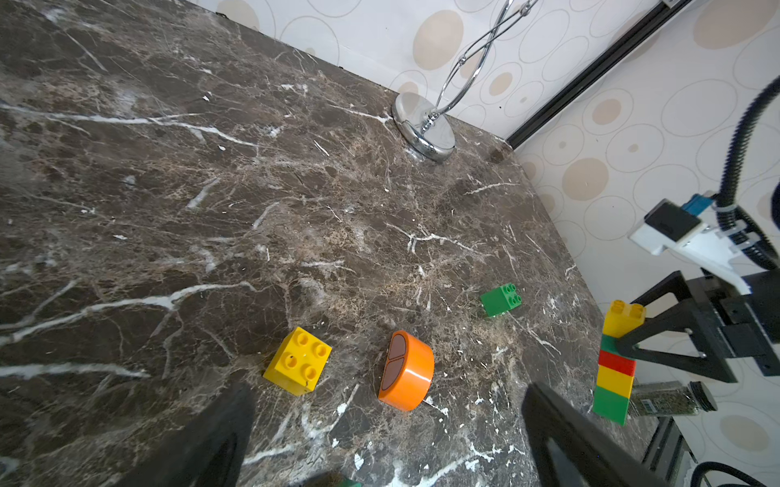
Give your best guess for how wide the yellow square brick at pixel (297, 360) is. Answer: ~1.4 inches
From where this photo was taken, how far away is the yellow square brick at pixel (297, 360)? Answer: ~7.6 inches
